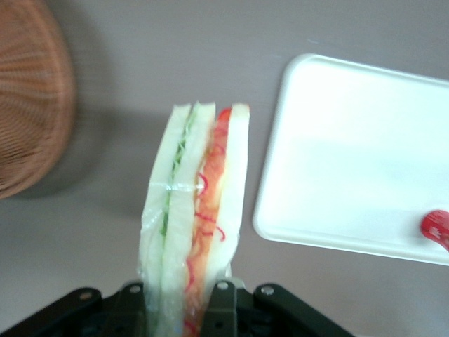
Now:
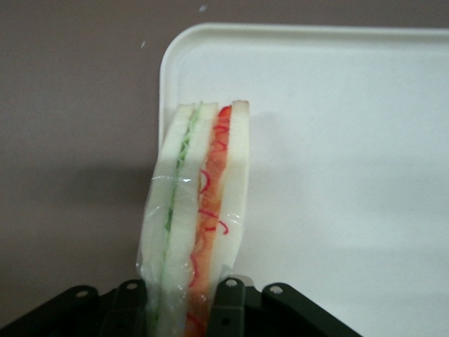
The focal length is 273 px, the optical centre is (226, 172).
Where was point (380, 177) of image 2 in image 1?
[386, 148]
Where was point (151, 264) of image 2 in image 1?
moved
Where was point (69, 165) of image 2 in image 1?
hidden
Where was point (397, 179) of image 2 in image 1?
[394, 150]
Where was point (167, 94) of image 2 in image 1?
[286, 85]
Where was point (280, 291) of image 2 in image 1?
on the gripper
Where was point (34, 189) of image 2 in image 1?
hidden
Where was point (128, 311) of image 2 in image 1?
on the gripper
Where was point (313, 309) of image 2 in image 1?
on the gripper
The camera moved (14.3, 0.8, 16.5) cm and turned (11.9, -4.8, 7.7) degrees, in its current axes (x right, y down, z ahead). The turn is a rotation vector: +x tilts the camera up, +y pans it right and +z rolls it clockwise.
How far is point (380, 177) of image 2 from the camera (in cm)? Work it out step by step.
Match in image 1: (386, 148)
Lens distortion: small
With the camera's turn undone = (386, 148) rotated by (-11.9, 4.8, -7.7) degrees = (416, 181)
Disparity in x = 416 - 380 = 36 px
Pixels from centre = 416 - 226 = 190 px
Depth = (focal length · move right - pixels from centre · move ahead) / disparity = (273 · 14.3 - 190 · 16.5) / 36 = (3903.9 - 3135) / 36 = 768.9 / 36 = 21.4 cm
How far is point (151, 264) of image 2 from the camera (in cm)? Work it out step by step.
Match in image 1: it moved, so can't triangulate
Estimated depth ≈ 12.0 cm
